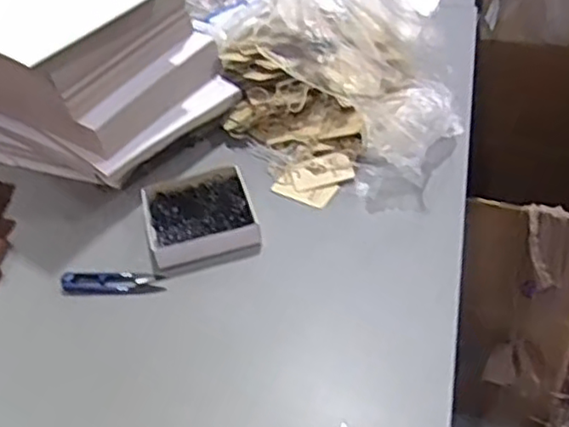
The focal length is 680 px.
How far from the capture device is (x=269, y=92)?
75.7cm

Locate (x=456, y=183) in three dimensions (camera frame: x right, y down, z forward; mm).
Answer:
(175, -31, 698)

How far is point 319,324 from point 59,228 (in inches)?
11.72

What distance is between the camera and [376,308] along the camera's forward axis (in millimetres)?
615

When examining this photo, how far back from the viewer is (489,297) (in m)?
0.99

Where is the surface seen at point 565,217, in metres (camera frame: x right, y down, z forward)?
(0.354, 0.005, 0.868)

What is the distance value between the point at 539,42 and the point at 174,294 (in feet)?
2.70

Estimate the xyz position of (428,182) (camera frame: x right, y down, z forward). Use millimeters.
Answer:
(147, -32, 696)

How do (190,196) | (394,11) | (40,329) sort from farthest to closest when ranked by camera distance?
1. (394,11)
2. (190,196)
3. (40,329)

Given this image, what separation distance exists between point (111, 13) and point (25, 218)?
9.38 inches

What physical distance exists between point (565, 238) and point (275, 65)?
1.425 ft

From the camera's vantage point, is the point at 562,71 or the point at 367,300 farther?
the point at 562,71

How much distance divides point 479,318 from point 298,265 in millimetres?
466

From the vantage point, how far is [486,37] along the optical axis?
3.808 feet

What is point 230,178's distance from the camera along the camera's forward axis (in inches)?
27.91

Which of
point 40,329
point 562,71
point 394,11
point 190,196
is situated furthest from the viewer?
point 562,71

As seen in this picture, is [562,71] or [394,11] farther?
[562,71]

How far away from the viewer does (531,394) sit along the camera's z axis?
1076 mm

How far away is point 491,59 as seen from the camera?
118.4 centimetres

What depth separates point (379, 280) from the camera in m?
0.63

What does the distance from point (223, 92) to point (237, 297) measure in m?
0.27

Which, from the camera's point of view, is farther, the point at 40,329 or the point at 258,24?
the point at 258,24

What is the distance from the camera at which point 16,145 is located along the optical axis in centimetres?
78.2
